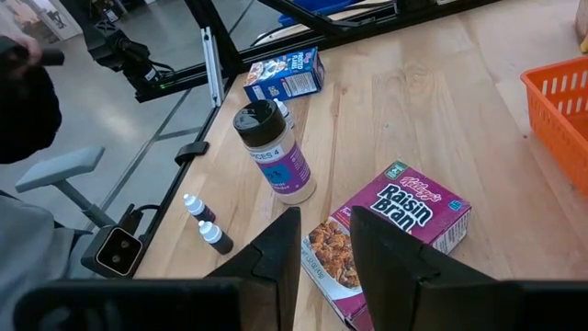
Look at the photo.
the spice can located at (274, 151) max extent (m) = 0.12
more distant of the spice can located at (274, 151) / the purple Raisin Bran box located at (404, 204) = spice can
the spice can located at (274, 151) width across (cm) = 4
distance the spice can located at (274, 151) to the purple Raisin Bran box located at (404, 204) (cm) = 12
